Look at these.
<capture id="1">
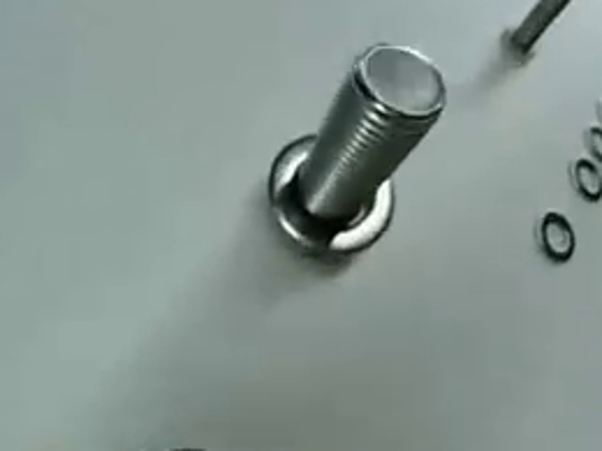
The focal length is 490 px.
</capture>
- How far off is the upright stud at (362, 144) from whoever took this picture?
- Close to 10.1 cm.
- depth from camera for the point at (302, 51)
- It's roughly 17.4 cm from the lens.
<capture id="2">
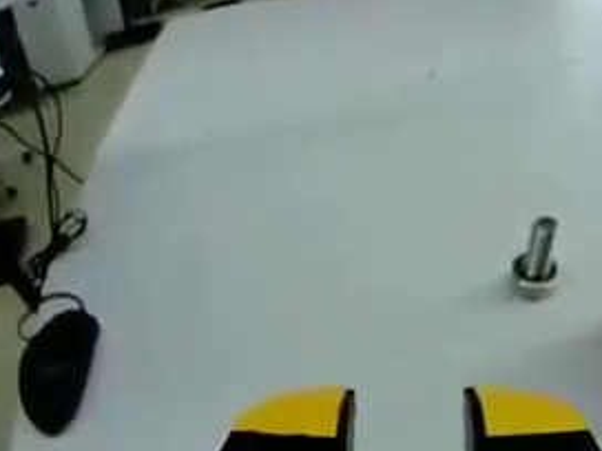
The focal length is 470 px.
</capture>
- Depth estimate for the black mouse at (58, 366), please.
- About 32.6 cm from the camera.
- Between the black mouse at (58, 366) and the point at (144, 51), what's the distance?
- Close to 364.1 cm.
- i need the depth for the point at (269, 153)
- Close to 53.5 cm.
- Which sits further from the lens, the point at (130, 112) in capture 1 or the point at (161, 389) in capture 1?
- That's the point at (130, 112) in capture 1.
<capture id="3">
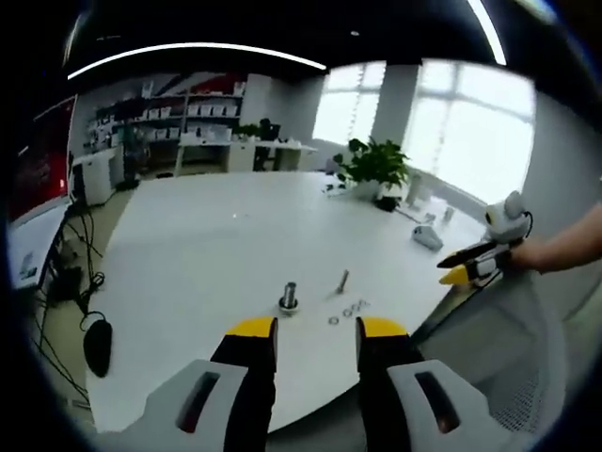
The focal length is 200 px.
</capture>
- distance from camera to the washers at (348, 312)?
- Around 37.3 cm.
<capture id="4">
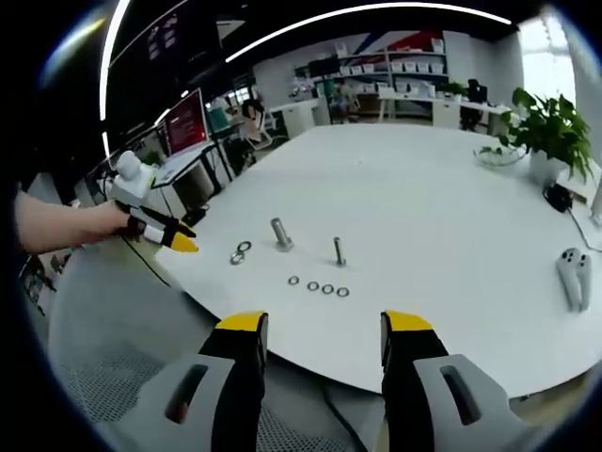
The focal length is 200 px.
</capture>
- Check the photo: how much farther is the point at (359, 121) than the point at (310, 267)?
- Estimated 370.0 cm.
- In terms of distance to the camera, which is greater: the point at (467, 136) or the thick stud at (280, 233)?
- Looks like the point at (467, 136).
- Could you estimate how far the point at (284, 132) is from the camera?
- It's roughly 365.6 cm from the lens.
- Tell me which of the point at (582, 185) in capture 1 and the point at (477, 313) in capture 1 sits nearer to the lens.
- Going with the point at (477, 313) in capture 1.
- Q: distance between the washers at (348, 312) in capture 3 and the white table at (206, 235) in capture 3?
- Approximately 41.9 cm.
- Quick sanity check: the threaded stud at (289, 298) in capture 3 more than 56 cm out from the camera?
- no
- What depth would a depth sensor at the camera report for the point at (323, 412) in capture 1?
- 13.4 cm or so.
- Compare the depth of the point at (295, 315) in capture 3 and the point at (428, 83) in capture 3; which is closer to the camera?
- Going with the point at (295, 315) in capture 3.
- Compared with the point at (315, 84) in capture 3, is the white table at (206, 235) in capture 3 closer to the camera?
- yes
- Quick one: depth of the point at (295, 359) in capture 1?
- I'd say 13.7 cm.
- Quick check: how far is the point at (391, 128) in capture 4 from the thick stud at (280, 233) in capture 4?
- 89.4 cm
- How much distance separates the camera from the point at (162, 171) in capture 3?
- 325.8 cm, roughly.
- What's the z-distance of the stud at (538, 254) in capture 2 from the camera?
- Looks like 30.5 cm.
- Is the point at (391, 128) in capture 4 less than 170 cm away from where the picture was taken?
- yes
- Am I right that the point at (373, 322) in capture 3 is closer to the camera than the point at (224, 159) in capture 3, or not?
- yes
